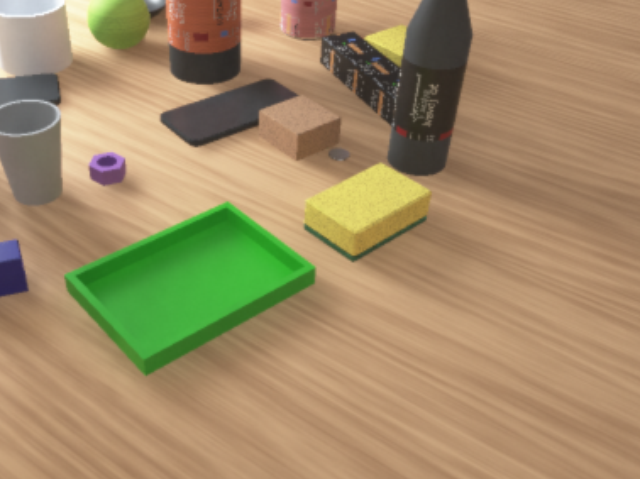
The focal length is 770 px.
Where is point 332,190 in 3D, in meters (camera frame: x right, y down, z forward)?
(0.011, -0.044, 0.702)

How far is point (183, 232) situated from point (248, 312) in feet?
0.376

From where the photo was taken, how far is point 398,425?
0.539 meters

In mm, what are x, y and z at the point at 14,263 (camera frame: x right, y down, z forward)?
(-244, 19, 593)

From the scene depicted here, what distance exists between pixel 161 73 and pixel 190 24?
88 millimetres

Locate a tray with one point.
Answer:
(188, 285)

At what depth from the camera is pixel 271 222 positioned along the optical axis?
0.714m

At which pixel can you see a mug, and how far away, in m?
(31, 34), 0.883 m

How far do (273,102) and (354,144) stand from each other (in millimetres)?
115

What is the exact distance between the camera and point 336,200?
27.15 inches

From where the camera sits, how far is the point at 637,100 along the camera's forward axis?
947mm

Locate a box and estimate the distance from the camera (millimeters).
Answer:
[363,71], 893 millimeters

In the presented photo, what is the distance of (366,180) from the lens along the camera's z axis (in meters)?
0.718

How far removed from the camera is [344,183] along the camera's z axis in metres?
0.712

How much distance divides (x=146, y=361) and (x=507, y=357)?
0.892ft

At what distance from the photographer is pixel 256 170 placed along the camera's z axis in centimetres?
78.2

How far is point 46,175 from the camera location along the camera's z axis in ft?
2.272
